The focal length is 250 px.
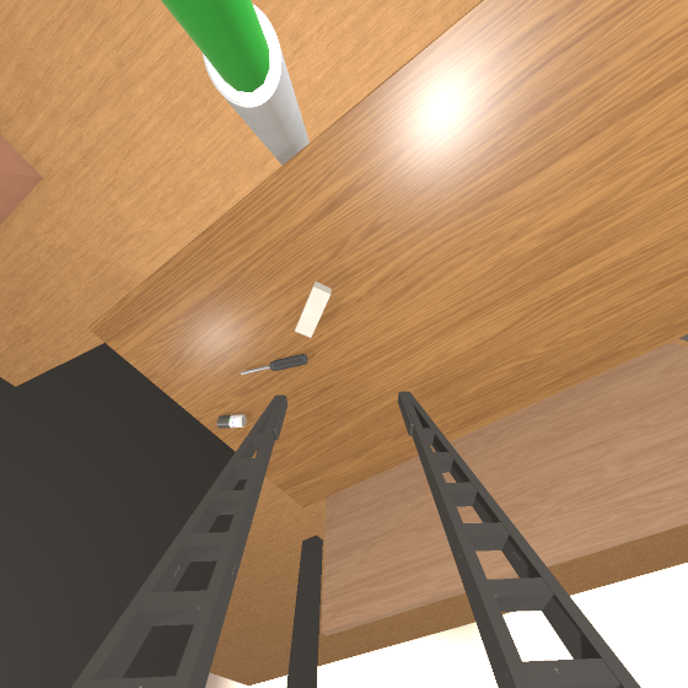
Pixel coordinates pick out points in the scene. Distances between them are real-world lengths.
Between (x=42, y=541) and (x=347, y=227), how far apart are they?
77.9 cm

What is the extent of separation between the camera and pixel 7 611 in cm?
39.0

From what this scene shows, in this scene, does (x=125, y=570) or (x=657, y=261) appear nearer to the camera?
(x=657, y=261)

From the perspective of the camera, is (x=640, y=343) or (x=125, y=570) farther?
(x=125, y=570)

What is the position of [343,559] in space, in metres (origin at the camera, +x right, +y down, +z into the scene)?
(-0.002, 0.546, 0.624)

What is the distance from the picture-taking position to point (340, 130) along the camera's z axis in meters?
0.329

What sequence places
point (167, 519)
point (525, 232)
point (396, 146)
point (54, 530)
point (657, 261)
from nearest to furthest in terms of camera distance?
1. point (396, 146)
2. point (525, 232)
3. point (657, 261)
4. point (54, 530)
5. point (167, 519)

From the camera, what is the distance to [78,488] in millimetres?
525

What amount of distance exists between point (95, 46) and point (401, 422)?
63.45 inches

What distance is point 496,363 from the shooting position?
1.607 feet

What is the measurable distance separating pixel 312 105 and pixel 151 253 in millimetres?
951

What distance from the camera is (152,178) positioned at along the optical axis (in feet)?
3.396

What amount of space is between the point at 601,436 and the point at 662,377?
200 mm

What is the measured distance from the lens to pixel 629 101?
0.324m

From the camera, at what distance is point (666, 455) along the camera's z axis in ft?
1.480

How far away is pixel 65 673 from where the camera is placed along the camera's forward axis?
404 millimetres

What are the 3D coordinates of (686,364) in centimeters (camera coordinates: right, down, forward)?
(75.0, 4.4, 54.0)
